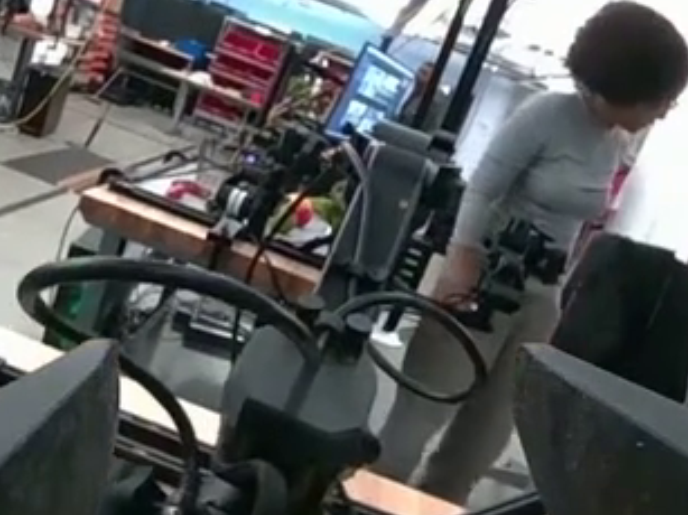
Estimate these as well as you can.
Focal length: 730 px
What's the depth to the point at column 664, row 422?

Estimated at 8.2 cm.

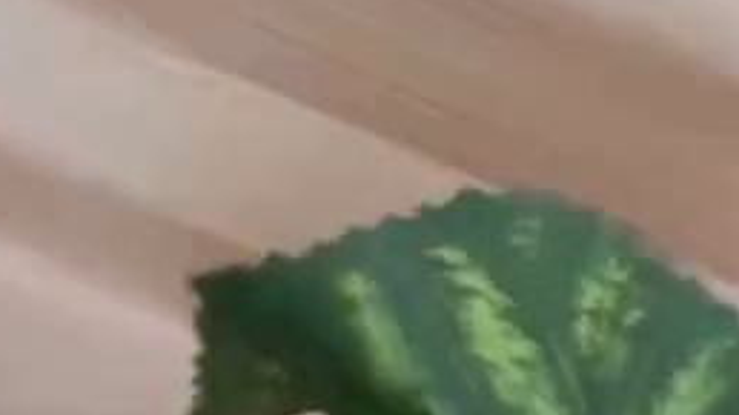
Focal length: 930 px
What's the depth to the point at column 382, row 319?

Estimated at 8.1 cm.

